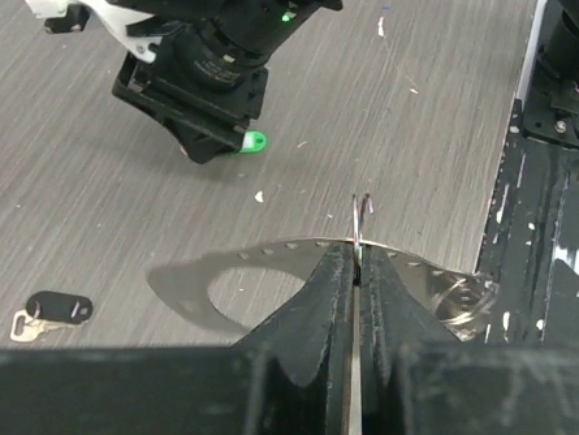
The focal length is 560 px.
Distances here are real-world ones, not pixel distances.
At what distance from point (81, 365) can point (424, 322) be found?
65 millimetres

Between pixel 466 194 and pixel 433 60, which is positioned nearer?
pixel 466 194

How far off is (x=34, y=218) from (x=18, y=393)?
1.611ft

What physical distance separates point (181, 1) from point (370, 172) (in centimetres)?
24.1

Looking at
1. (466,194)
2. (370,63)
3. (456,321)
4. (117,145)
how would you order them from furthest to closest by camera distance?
(370,63) → (117,145) → (466,194) → (456,321)

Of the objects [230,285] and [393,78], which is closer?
[230,285]

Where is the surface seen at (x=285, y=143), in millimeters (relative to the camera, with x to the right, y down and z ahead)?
(-2, -67, 511)

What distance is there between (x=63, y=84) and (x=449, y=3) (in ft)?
1.320

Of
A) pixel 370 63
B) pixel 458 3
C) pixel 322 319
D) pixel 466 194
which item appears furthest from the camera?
pixel 458 3

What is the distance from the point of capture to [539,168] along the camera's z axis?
1.603 feet

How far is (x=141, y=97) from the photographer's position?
1.298ft

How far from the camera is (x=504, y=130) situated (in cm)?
50.9

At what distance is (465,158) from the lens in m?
0.497

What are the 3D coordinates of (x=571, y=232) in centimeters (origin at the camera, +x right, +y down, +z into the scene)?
(24.3, 1.3, 45.8)

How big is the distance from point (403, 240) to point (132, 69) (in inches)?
9.65

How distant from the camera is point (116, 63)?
56.1 cm

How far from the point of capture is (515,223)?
1.524ft

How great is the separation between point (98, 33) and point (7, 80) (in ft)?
0.310

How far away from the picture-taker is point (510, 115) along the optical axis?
1.698 feet

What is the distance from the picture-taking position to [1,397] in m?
0.036

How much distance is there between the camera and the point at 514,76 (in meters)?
0.538

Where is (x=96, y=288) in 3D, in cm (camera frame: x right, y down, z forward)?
(-14.6, 5.4, 45.8)

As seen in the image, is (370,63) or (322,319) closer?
(322,319)
